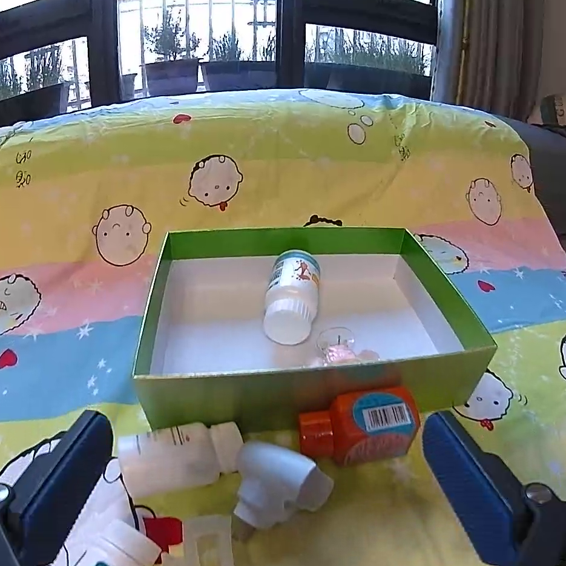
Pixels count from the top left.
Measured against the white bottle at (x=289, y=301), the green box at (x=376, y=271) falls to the right in the image.
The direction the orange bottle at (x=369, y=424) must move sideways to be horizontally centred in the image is left.
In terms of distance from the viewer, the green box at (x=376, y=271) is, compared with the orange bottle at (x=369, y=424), farther.
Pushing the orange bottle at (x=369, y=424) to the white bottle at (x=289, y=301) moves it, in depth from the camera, farther
